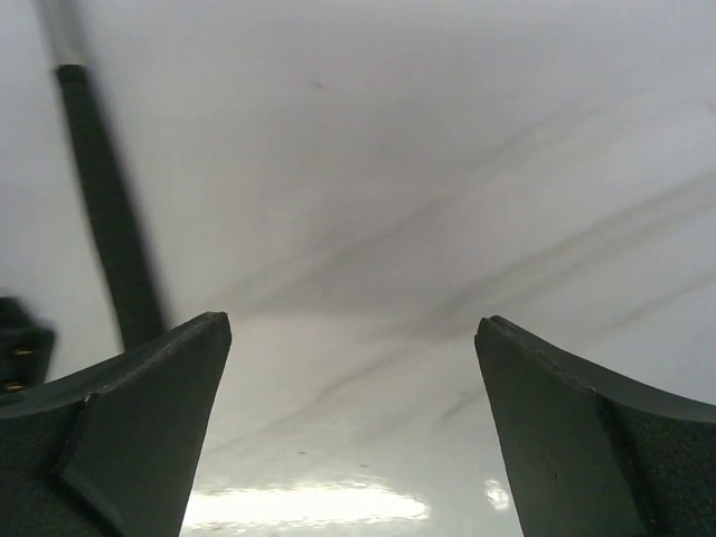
Q: Work out how far the spot at pixel <631, 399> is from the camera's viewpoint. Write numbers in words.
A: Eight centimetres
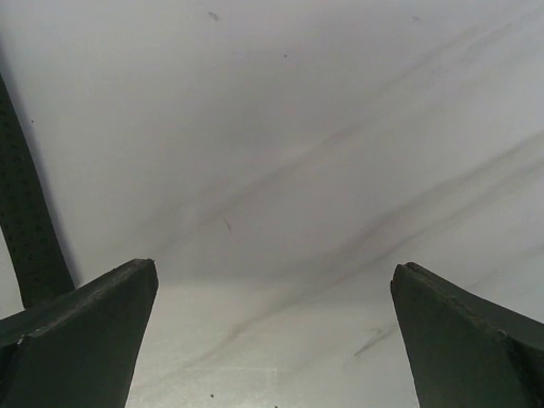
Q: Work out how far the spot at pixel <514, 147> is from the camera's viewpoint. Write numbers in words.
A: Eighteen centimetres
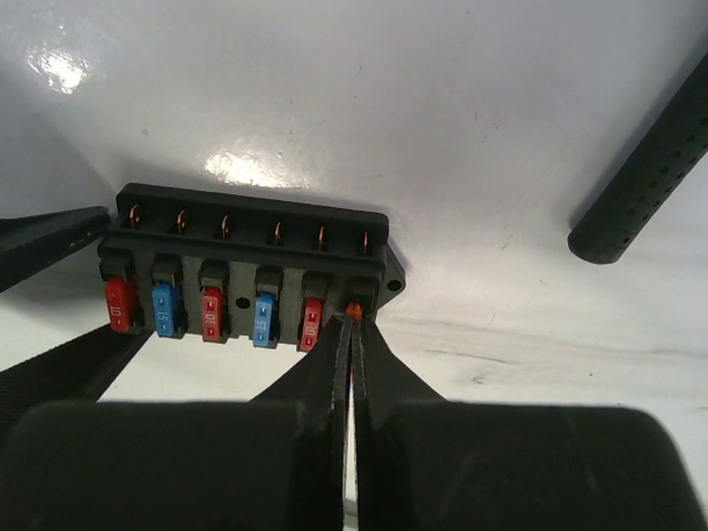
Q: Work out how far the spot at pixel <666, 154> is from the camera's viewpoint. Write numbers in words.
A: Thirteen centimetres
